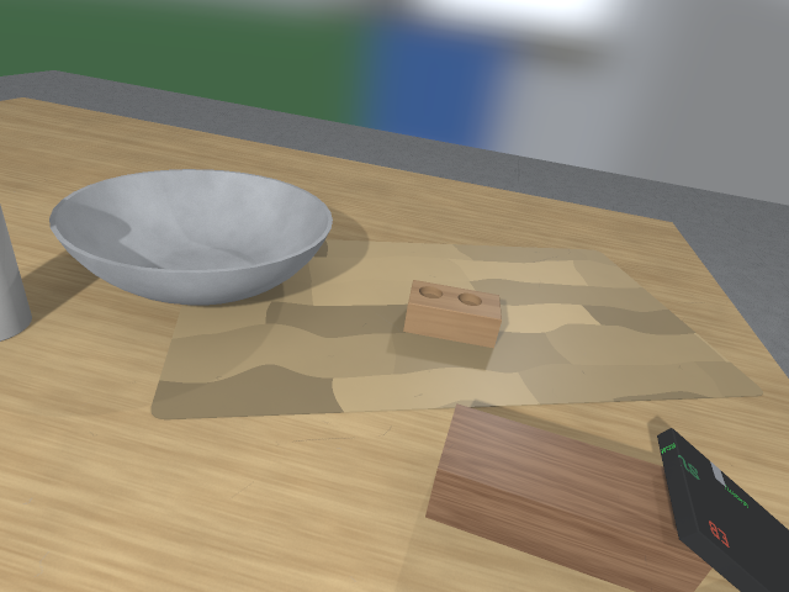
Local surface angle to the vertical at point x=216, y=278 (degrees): 20°
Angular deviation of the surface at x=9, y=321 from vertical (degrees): 0°
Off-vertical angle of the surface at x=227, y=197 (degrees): 34°
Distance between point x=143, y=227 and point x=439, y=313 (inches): 9.2 inches
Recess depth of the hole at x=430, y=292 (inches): 0.2 inches
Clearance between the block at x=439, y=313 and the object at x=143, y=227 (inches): 2.6 inches
